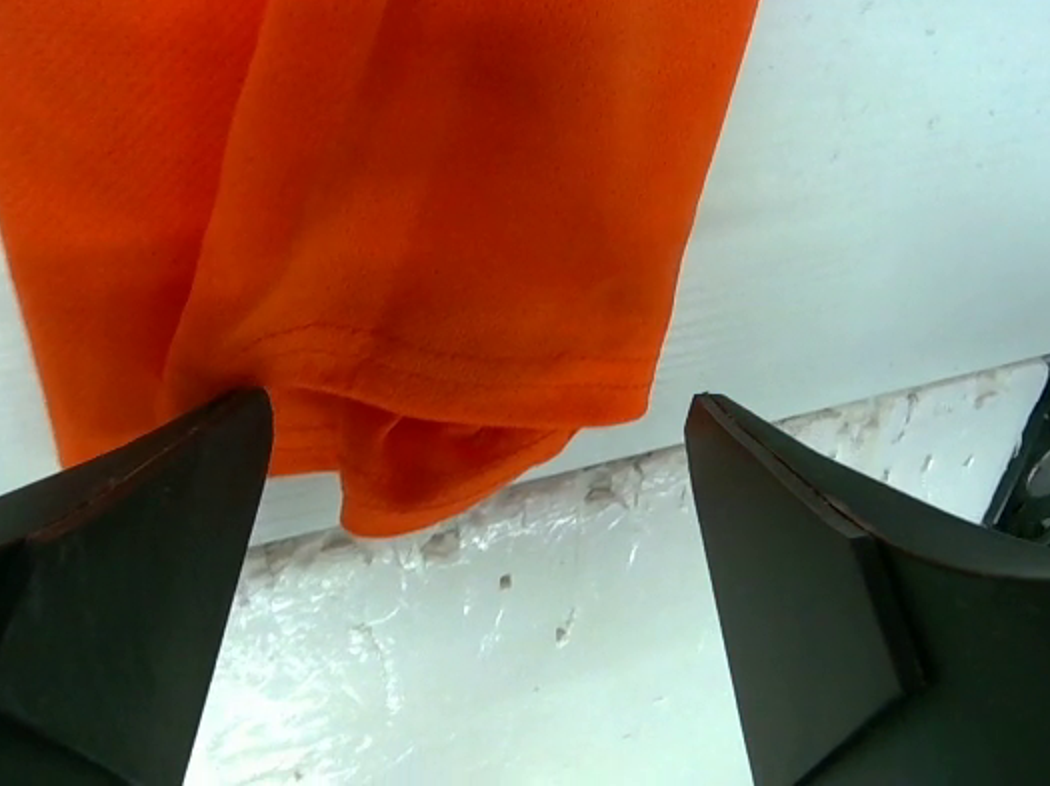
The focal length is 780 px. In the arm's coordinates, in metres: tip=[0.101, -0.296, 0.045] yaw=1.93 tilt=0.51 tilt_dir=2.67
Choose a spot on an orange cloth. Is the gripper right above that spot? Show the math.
Orange cloth: pixel (349, 107)
Where the gripper would land: (466, 394)
Gap right in the image ≈ -0.019 m
Gap up in the image ≈ 0.061 m
Image right, in the arm's axes = (cos(yaw), sin(yaw)) = (cos(1.93), sin(1.93)) = (-0.352, 0.936)
Image up, in the arm's axes = (-sin(yaw), cos(yaw)) = (-0.936, -0.352)
Move = gap right × image right + gap up × image up = -0.019 × (-0.352, 0.936) + 0.061 × (-0.936, -0.352) = (-0.050, -0.039) m
New position = tip + move = (0.101, -0.296) + (-0.050, -0.039) = (0.051, -0.335) m
Distance to move = √((-0.050)² + (-0.039)²) = 0.063 m
Lined up (within 0.02 m)? 0.063 ≥ 0.02, so no
